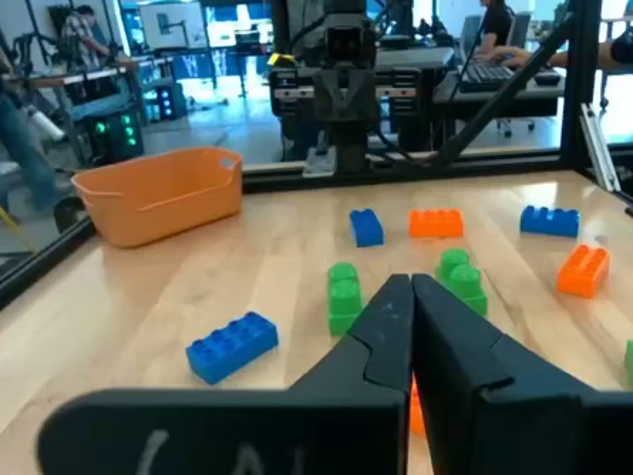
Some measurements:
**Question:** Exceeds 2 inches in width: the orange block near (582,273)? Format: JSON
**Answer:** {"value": false}

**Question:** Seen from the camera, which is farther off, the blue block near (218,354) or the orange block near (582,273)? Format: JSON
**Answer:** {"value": "orange block"}

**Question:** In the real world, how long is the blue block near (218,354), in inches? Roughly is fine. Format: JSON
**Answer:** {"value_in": 3}

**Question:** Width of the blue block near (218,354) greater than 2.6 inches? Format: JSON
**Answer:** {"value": false}

